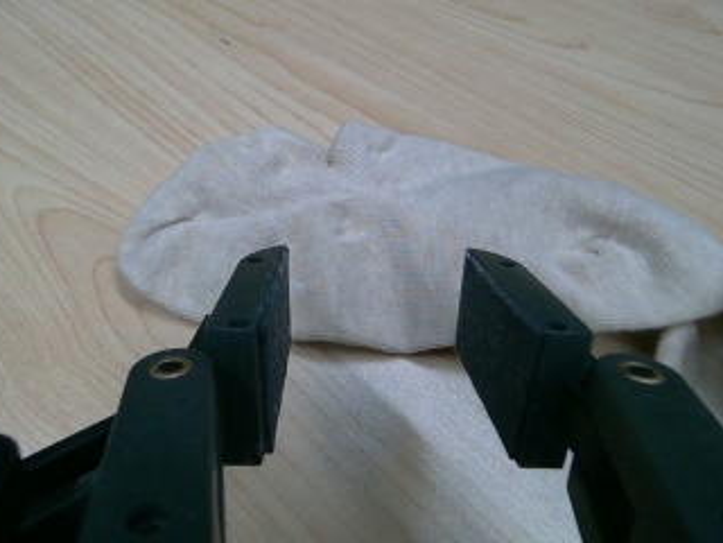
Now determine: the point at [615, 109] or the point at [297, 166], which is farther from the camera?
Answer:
The farther one is the point at [615, 109].
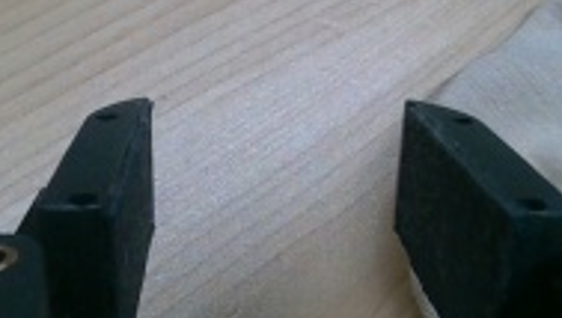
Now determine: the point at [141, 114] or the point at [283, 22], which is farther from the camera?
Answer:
The farther one is the point at [283, 22].
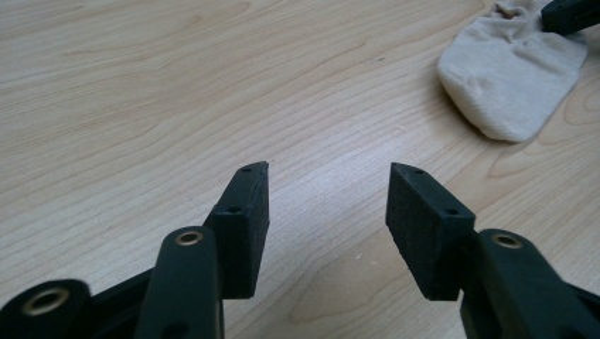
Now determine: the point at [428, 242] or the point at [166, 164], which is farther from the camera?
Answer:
The farther one is the point at [166, 164].
